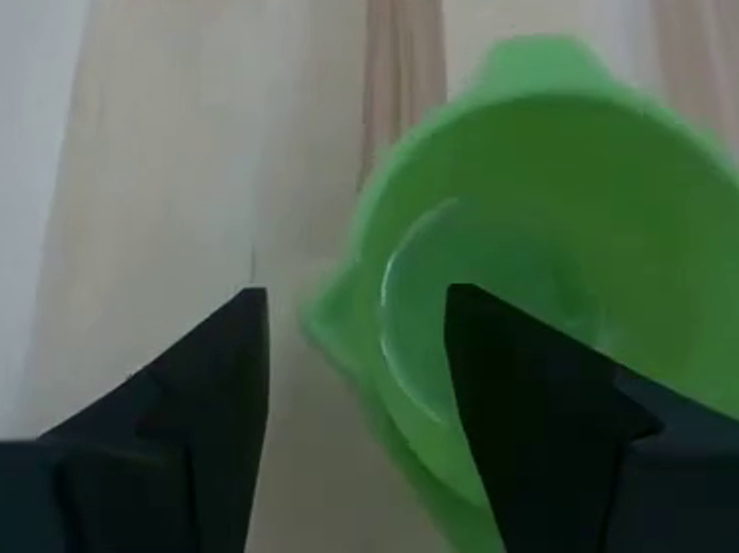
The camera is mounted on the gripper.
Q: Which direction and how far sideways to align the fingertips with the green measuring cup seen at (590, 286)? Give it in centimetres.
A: right: 4.9cm
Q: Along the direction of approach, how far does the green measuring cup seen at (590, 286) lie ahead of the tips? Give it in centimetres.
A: 2.0cm
